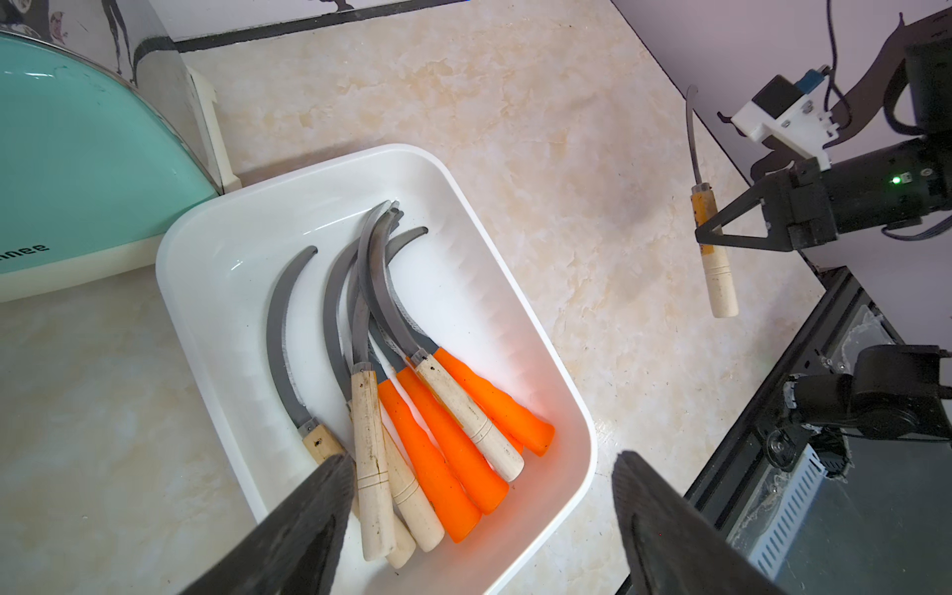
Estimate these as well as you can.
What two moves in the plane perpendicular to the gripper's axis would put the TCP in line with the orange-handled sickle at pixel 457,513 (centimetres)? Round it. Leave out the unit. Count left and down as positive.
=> +2, +21
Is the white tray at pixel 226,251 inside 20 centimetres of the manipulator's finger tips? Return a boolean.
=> False
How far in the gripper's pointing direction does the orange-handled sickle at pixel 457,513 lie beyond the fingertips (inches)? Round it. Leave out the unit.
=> 4
